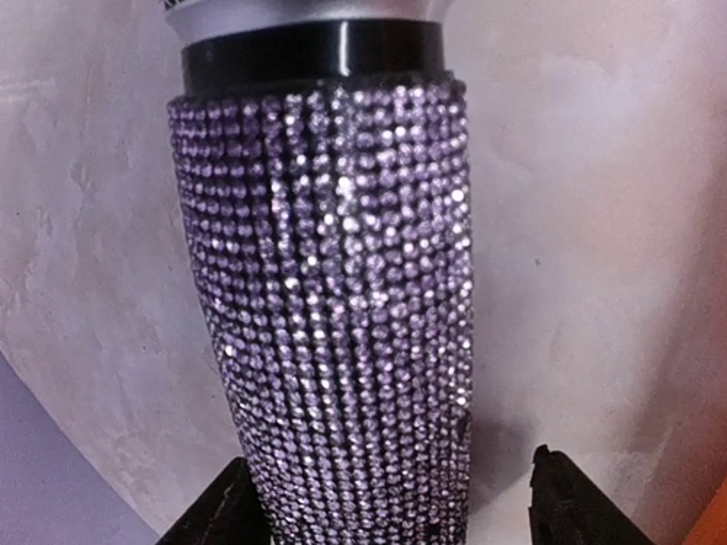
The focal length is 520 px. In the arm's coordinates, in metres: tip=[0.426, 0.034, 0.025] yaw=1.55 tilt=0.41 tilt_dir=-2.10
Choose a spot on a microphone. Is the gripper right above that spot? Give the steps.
Microphone: pixel (319, 122)
Where the gripper would land: (399, 480)
Offset right in the picture: about 0.003 m
Offset up in the picture: about 0.071 m
Picture right, in the arm's axes = (cos(yaw), sin(yaw)) = (cos(1.55), sin(1.55)) = (0.021, 1.000)
Picture up, in the arm's axes = (-sin(yaw), cos(yaw)) = (-1.000, 0.021)
Move = offset right * picture right + offset up * picture up = 0.003 * (0.021, 1.000) + 0.071 * (-1.000, 0.021) = (-0.071, 0.004) m
Goal = tip + move = (0.426, 0.034) + (-0.071, 0.004) = (0.355, 0.038) m
Length of the move = sqrt((-0.071)^2 + 0.004^2) = 0.071 m
Lined up (within 0.02 m)? 0.071 >= 0.02, so no
